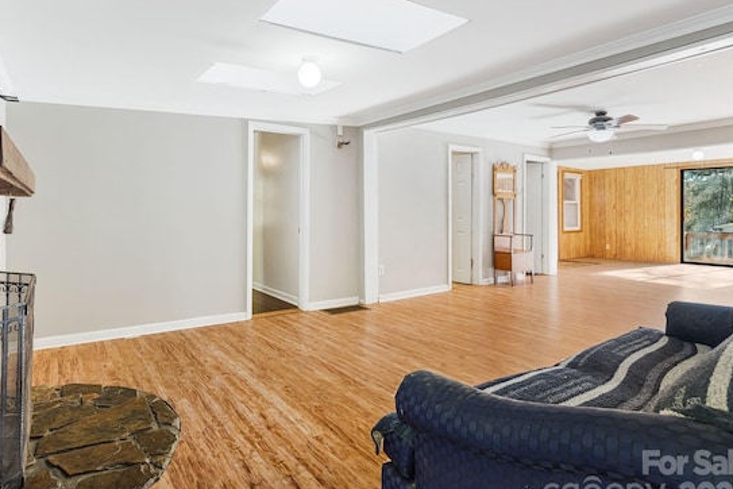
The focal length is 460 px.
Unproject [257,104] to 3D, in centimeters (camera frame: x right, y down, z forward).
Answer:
(-108, -137, 449)

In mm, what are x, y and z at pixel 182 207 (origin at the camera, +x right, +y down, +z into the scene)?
(-1827, -369, 4522)

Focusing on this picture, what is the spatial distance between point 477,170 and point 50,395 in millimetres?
6055

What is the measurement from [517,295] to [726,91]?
3.16 m

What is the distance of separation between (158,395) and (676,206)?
10.9 meters

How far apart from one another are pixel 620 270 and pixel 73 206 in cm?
889

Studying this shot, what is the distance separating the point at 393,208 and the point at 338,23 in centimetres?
340

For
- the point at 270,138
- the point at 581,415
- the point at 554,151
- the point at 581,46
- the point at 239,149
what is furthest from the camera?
the point at 554,151

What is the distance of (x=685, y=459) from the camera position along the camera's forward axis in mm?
771

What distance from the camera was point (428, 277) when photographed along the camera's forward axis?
6446 millimetres

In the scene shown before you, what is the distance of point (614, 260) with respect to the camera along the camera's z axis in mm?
10896

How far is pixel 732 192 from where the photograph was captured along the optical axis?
9.47m

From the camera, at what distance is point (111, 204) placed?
13.6 ft

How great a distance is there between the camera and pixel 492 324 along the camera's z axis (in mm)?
4756

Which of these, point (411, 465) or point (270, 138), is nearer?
point (411, 465)

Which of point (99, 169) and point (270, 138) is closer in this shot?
point (99, 169)

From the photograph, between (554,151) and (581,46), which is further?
(554,151)

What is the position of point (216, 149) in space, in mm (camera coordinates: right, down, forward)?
(-1537, -975, 4669)

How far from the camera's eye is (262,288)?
6513 mm

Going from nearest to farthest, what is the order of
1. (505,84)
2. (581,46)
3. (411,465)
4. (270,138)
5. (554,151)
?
(411,465)
(581,46)
(505,84)
(270,138)
(554,151)

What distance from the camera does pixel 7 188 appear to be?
1.60m

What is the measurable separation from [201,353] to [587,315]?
4.03 meters

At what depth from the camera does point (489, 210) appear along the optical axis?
730 cm
